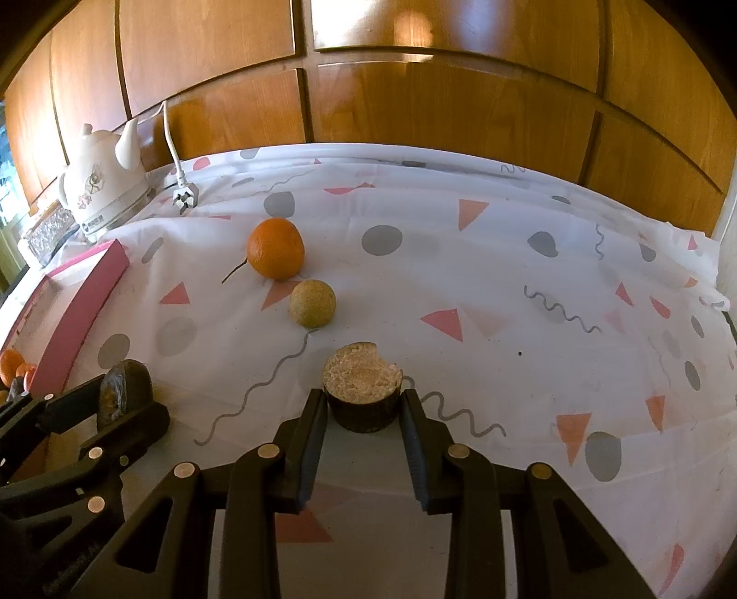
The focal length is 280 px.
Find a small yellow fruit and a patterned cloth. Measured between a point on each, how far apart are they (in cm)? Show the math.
Small yellow fruit: pixel (313, 298), depth: about 14.7 cm
Patterned cloth: pixel (556, 323), depth: about 15.3 cm
Offset across the image: about 15.3 cm
Depth offset = 15.3 - 14.7 = 0.6 cm
Total distance = sqrt(offset across the image^2 + depth offset^2) = sqrt(15.3^2 + 0.6^2) = 15.3 cm
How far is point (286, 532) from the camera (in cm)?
8.6
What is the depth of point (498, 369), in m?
0.135
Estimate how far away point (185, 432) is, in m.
0.112
